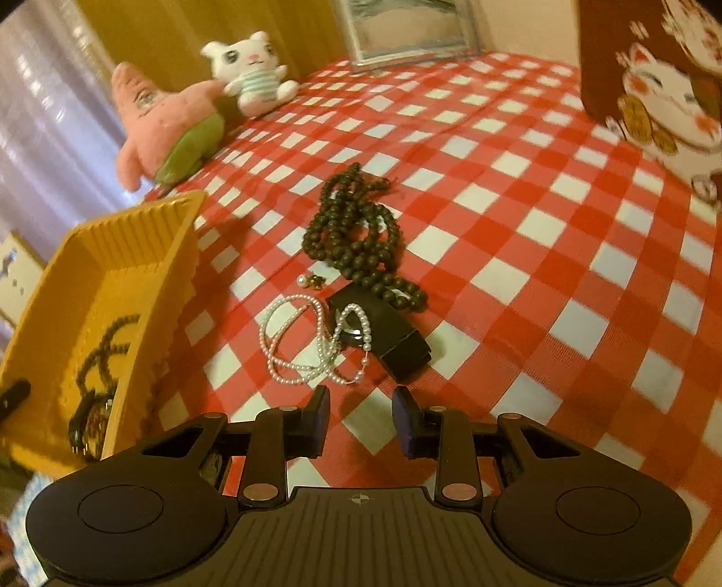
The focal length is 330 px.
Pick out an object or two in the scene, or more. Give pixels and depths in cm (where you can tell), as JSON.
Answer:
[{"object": "black box", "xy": [387, 335], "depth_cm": 16.8}, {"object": "pearl strand", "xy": [310, 339]}, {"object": "red-and-white checked cloth", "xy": [541, 271], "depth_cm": 18.4}, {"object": "yellow tray", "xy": [133, 253], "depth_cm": 31.6}]

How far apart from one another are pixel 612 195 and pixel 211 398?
328mm

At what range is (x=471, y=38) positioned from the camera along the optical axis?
15.65 inches

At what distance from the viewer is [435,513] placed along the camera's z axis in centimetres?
4.9

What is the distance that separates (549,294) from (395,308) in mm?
92

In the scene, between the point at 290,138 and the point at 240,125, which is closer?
the point at 290,138

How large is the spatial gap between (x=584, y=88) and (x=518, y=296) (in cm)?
25.8

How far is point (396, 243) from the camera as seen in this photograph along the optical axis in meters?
0.228

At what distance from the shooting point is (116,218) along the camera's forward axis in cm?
28.9

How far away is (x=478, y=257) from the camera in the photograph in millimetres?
206

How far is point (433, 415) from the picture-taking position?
9.4 centimetres

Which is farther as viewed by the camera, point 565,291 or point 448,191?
point 448,191

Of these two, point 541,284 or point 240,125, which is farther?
point 240,125

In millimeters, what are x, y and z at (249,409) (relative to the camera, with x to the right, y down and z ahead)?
(-70, 72, 195)

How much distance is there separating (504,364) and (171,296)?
0.245 m

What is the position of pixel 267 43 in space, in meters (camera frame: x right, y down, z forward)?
(-0.167, -0.455, 0.474)

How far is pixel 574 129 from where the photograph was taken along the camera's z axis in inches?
10.06

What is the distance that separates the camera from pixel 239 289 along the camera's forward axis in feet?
0.885
